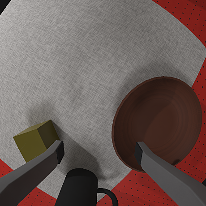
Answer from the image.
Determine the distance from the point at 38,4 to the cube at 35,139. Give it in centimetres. 25.0
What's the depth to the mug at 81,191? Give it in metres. 0.163
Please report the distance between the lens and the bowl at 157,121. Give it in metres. 0.206
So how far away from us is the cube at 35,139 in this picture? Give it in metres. 0.160
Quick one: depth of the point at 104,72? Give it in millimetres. 199
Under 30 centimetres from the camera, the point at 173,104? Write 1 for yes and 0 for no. 1
